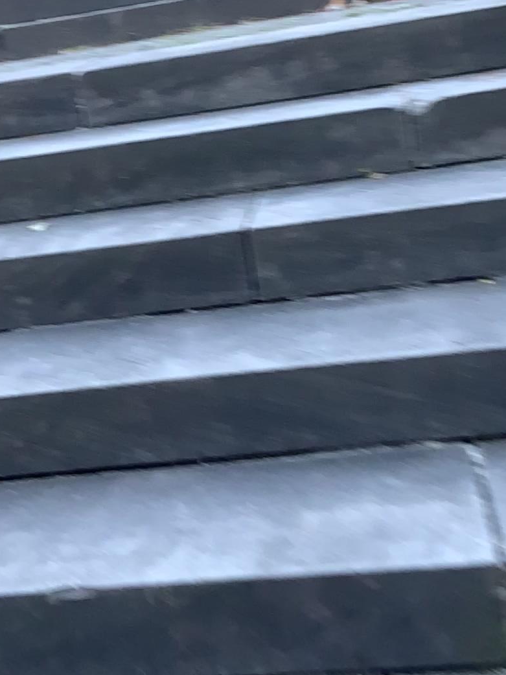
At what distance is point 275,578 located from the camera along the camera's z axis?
1.33 m

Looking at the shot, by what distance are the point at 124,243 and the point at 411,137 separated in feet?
2.05

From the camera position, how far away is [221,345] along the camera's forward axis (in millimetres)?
1747

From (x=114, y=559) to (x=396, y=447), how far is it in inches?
18.2

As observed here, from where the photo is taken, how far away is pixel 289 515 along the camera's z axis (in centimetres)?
148

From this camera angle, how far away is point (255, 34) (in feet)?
8.34

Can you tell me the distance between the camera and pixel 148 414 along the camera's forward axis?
5.36 feet

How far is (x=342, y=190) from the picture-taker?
2043 millimetres

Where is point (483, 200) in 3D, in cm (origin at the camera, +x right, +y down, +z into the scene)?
(40, -24, 182)

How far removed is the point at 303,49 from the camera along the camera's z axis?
2423 mm

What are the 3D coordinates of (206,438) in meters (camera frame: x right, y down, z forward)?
(-0.07, 0.16, 1.64)

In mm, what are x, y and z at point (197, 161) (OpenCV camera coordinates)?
(-118, -372, 2170)

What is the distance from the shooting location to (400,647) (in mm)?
1341

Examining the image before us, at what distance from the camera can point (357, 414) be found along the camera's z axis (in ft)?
5.23
